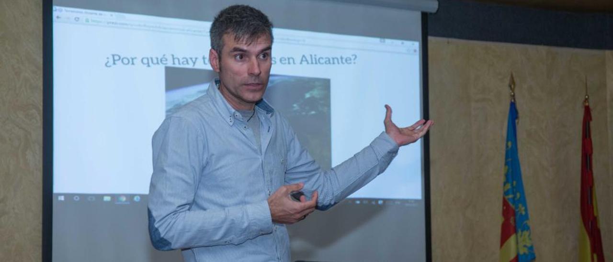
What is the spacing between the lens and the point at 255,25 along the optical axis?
1.88 m

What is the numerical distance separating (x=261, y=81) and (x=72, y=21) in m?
2.03

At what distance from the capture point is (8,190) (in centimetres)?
357

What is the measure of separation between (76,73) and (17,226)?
0.86 meters

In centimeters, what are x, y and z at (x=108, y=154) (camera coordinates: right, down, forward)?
(-103, 12, 357)

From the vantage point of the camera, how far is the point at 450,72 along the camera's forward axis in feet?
15.8

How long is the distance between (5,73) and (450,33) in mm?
2966

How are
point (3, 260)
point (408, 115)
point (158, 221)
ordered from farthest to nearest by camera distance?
point (408, 115) > point (3, 260) > point (158, 221)

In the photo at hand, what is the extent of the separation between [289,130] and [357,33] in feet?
7.21

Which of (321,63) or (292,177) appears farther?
(321,63)

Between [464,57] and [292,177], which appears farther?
[464,57]

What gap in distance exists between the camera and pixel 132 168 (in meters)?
3.61

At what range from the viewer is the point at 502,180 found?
4969 millimetres

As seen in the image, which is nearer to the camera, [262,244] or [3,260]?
[262,244]

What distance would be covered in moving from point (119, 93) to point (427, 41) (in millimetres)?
2028

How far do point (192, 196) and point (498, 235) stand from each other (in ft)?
11.9

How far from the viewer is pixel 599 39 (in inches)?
216

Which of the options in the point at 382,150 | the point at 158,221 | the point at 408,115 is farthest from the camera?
the point at 408,115

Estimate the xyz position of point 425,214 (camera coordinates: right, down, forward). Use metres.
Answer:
(0.77, 0.54, 4.43)

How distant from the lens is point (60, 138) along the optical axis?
3.50 m

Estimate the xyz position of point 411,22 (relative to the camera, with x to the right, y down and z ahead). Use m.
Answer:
(0.69, -0.71, 4.48)

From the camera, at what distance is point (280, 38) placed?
13.2 ft

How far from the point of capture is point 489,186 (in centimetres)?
492
